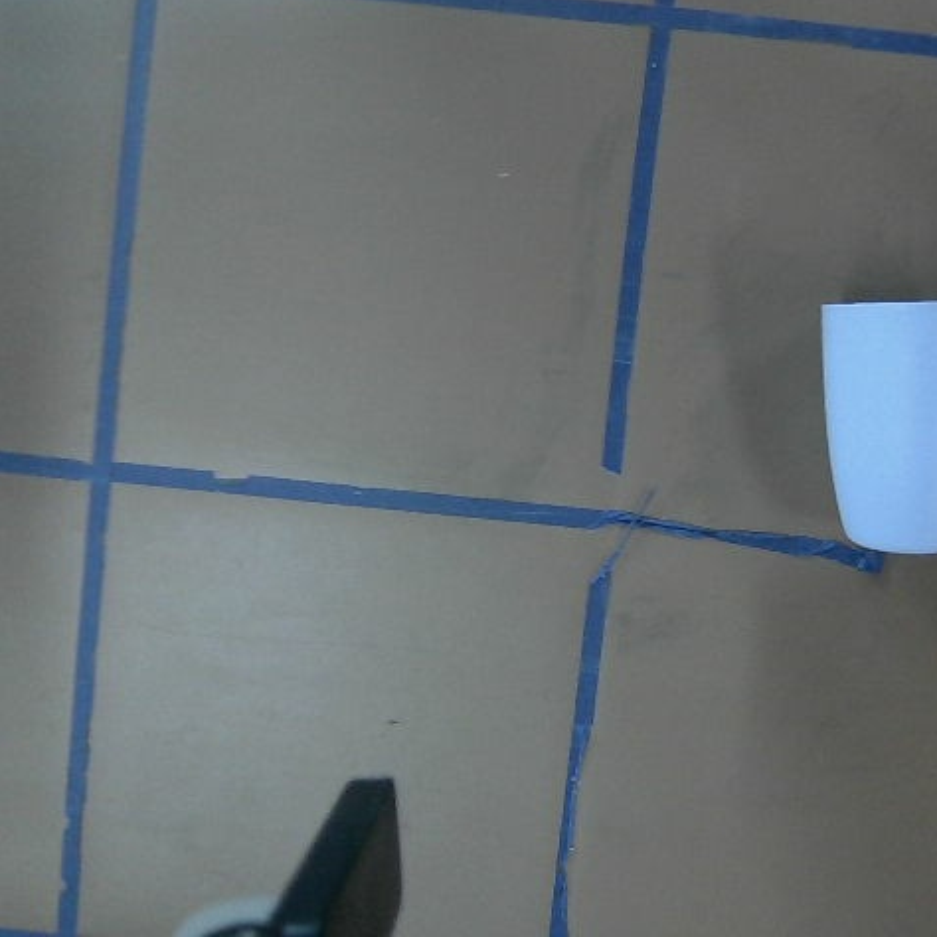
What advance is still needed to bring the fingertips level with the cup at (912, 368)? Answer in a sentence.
The forward distance from the fingertips along the gripper's axis to the cup at (912, 368) is 8.9 in.
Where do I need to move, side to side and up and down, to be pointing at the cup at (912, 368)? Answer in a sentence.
Centering the claw on the cup at (912, 368) means moving it 4.4 in to the right and 2.9 in up.
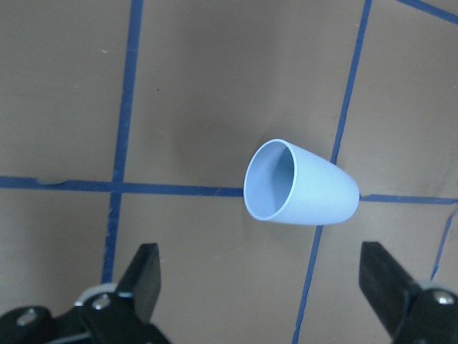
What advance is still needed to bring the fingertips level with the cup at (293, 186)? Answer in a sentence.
The forward distance from the fingertips along the gripper's axis to the cup at (293, 186) is 5.4 in.
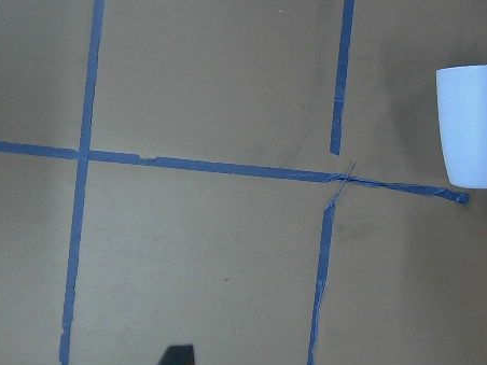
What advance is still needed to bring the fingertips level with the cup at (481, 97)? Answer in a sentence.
The forward distance from the fingertips along the gripper's axis to the cup at (481, 97) is 11.1 in.
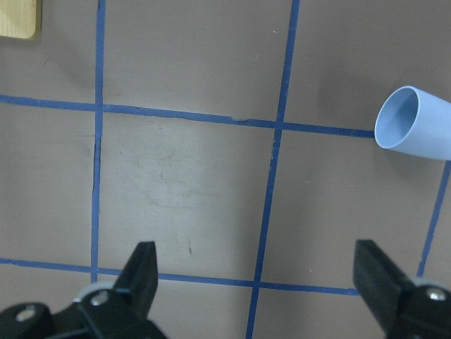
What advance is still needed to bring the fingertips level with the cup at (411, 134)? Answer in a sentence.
The forward distance from the fingertips along the gripper's axis to the cup at (411, 134) is 8.9 in.
